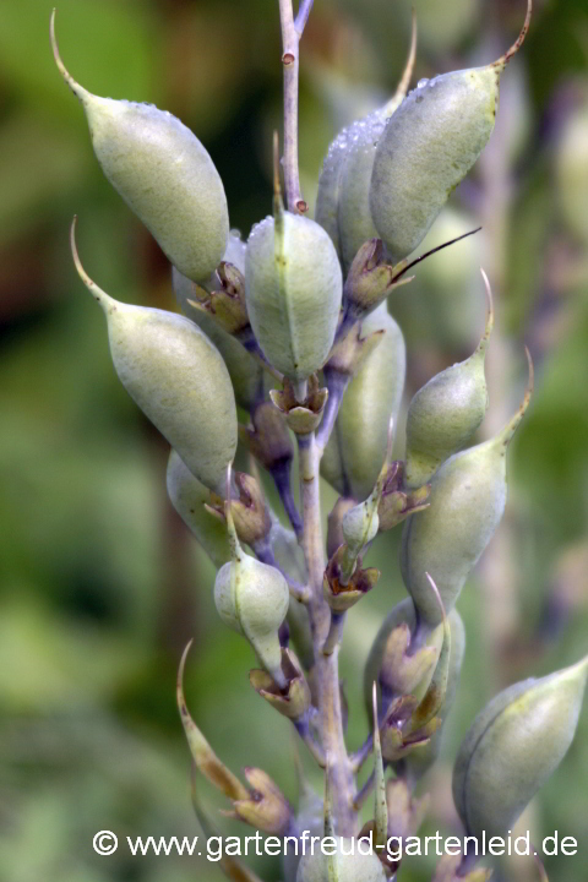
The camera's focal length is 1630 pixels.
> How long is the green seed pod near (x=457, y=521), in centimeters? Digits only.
4.3
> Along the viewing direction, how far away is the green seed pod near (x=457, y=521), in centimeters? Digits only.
24.5
